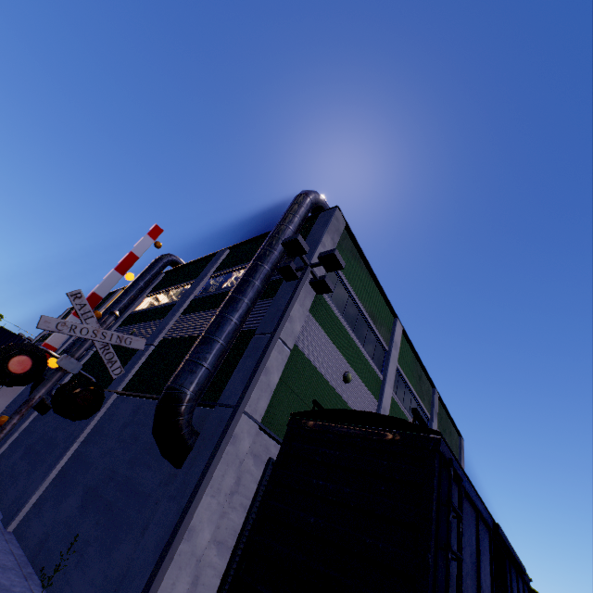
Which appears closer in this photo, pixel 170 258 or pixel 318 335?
pixel 318 335

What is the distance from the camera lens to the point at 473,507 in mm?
5832

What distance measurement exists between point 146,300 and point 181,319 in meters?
8.34

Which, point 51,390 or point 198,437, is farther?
point 51,390

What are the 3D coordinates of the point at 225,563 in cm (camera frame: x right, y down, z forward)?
(-170, 641, 711)

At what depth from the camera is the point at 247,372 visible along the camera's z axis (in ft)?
28.2

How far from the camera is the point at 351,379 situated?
1250cm

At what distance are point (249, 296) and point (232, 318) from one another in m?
1.07

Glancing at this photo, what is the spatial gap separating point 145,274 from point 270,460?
17.2m

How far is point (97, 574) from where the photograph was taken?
6.70 m

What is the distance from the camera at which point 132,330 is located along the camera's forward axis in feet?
59.4

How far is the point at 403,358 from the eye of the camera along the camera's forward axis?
18.3 meters

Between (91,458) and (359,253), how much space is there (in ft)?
45.8

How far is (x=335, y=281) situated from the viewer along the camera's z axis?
13414 millimetres

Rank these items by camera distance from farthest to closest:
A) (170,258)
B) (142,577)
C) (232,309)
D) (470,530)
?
(170,258), (232,309), (142,577), (470,530)

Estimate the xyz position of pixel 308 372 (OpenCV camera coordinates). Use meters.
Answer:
(0.42, 2.72, 10.66)

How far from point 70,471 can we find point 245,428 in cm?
754

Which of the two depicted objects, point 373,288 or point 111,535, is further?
point 373,288

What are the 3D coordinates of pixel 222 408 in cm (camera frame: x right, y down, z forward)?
(-201, 305, 810)

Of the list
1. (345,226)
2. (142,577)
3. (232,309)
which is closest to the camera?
(142,577)

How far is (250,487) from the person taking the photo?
7992mm

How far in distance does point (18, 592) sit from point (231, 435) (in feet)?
19.4

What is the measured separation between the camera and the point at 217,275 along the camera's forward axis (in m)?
16.9
